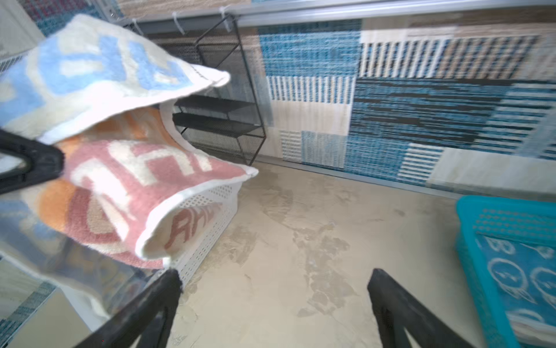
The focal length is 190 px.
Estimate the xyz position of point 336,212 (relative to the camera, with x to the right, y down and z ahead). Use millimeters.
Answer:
(157, 97, 495)

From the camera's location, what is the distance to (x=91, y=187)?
0.122 m

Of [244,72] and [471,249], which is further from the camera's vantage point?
[244,72]

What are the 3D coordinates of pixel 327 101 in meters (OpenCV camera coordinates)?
(0.130, -0.161, 0.482)

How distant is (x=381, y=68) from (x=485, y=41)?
5.70 inches

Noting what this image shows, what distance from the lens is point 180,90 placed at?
5.20 inches

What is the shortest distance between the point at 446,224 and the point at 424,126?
20.9 cm

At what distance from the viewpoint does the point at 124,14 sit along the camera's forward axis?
20.64 inches

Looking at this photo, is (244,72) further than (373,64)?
Yes

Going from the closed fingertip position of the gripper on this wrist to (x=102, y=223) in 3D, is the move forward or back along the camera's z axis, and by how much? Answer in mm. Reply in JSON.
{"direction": "forward", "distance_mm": 38}

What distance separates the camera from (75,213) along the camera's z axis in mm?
124

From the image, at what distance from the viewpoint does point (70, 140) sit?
12.0 centimetres

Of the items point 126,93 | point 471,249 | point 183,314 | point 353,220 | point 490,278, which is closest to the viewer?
point 126,93

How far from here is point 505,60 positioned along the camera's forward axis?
1.035 feet

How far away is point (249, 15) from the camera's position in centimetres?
37.4

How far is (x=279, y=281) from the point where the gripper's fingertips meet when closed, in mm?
359

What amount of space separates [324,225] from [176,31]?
56.0 centimetres

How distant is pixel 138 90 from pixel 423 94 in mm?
481

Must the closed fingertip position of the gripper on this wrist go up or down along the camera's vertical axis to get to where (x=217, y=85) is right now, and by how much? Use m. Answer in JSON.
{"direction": "up", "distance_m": 0.112}

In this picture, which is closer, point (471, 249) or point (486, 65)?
point (471, 249)

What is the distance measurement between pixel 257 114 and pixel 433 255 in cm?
50.7

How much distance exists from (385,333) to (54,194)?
194 millimetres

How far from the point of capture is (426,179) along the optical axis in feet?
1.687

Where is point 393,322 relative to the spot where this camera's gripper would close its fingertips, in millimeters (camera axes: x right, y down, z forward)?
(50, 8, -14)

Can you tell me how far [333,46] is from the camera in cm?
39.7

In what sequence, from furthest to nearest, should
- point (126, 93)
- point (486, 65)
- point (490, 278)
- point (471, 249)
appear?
1. point (486, 65)
2. point (471, 249)
3. point (490, 278)
4. point (126, 93)

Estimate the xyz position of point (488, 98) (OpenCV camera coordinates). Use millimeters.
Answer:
(391, -124, 358)
